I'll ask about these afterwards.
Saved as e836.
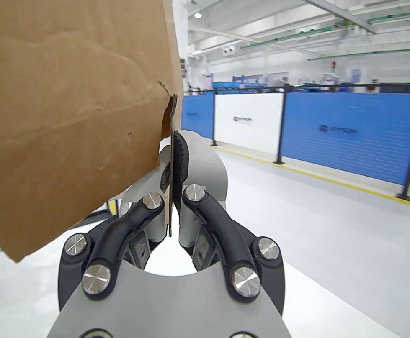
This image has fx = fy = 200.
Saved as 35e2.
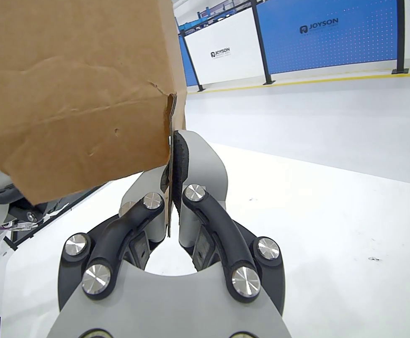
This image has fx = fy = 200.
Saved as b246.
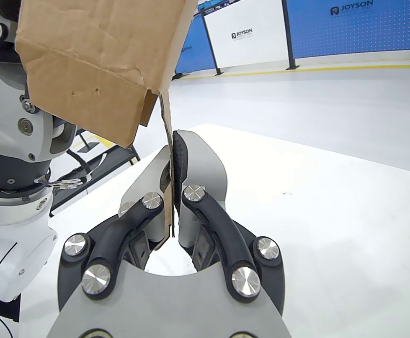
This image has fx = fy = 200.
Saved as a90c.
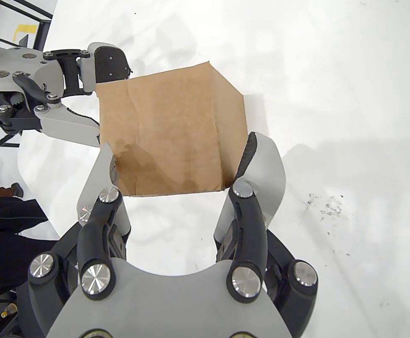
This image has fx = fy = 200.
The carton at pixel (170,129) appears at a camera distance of 0.11 m.
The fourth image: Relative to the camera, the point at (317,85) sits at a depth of 0.17 m.
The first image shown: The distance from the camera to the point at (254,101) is 3.12 m.
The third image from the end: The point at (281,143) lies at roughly 1.69 m from the camera.
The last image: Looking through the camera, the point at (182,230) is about 0.23 m away.
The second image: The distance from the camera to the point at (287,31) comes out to 2.34 m.
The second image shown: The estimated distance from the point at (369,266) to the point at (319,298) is 0.07 m.
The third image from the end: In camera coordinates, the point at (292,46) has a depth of 2.42 m.
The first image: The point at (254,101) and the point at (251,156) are 0.87 m apart.
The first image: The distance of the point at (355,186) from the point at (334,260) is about 1.37 m.
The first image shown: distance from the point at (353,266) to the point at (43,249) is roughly 1.68 m
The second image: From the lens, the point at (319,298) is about 0.24 m away.
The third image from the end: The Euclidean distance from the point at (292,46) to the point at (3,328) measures 3.08 m.
